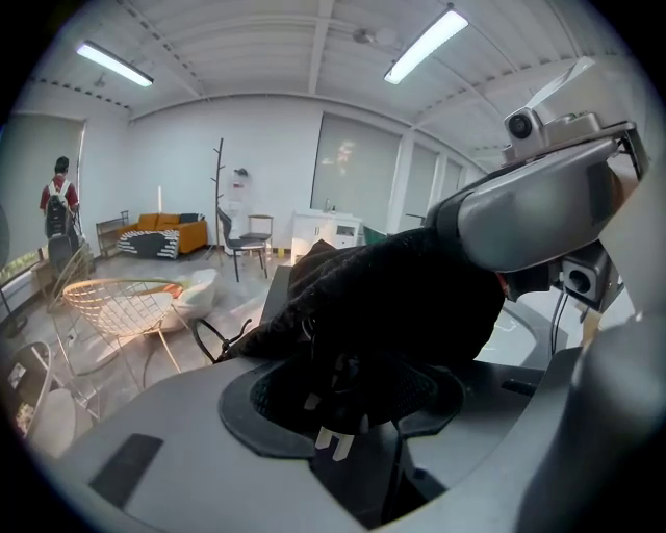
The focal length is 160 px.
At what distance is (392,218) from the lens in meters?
3.14

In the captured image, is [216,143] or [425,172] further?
[425,172]

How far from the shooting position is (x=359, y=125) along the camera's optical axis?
7.761ft

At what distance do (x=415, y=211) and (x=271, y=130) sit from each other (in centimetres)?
328.1

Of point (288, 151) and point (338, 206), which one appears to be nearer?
point (288, 151)

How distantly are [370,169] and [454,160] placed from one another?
7.496 feet

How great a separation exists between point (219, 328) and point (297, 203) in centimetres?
222.2

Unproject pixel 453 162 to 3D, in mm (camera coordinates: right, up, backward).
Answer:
(2816, 2529, -2952)

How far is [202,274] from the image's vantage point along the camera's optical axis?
3.893ft

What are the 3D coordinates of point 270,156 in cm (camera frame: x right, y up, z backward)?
(-111.4, 178.5, -215.8)

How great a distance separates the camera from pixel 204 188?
204.3 cm

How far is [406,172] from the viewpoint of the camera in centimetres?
281.7

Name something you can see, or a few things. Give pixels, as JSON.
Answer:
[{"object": "hair dryer", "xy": [358, 374]}]

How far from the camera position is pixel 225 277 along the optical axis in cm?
168.4

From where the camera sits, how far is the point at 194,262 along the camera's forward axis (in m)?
1.82

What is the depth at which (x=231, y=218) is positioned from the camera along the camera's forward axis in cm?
209.7

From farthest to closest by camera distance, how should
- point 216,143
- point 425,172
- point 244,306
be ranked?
point 425,172 → point 216,143 → point 244,306

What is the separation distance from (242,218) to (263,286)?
1268 mm
